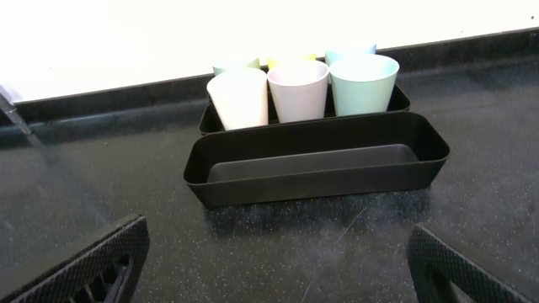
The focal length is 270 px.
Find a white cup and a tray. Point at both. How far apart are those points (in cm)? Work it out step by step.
White cup: pixel (237, 87), depth ~ 36.6 cm
Tray: pixel (373, 152), depth ~ 32.7 cm
Gap in the image plane ~ 18.9 cm
Depth gap = 36.6 - 32.7 = 3.9 cm
Distance = sqrt(gap in the image plane**2 + depth gap**2) = sqrt(18.9**2 + 3.9**2) = 19.3 cm
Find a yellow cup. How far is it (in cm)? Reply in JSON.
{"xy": [275, 59], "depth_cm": 40.1}
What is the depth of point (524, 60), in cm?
44.8
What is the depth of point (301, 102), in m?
0.33
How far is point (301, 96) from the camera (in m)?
0.32
